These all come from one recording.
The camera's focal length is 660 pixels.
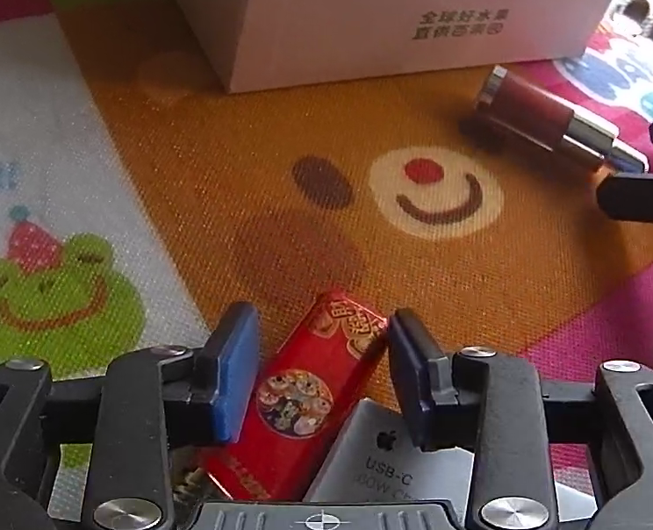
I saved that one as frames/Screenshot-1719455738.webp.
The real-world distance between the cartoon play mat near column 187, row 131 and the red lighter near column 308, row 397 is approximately 4.4 inches.
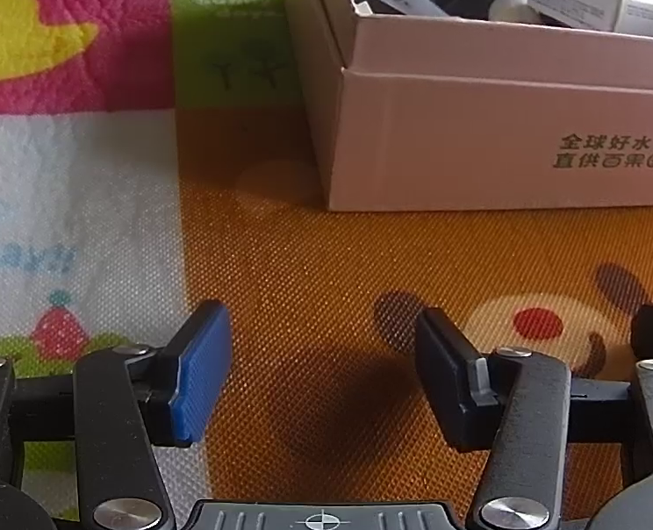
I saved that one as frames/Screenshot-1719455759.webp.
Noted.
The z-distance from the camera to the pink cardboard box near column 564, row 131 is 7.8 inches.
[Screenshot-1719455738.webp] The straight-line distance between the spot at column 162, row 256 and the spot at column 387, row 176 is 3.2 inches.
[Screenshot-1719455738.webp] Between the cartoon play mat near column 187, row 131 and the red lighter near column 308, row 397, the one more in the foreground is the red lighter.
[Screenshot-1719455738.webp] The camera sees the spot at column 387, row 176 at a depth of 8.6 inches.
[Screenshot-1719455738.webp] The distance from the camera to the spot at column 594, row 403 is 3.6 inches.
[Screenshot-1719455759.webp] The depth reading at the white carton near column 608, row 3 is 9.5 inches.
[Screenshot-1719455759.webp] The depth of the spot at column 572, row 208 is 8.7 inches.
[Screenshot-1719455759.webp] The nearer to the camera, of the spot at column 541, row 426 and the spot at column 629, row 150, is the spot at column 541, row 426.
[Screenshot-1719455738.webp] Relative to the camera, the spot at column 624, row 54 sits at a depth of 12.8 inches.
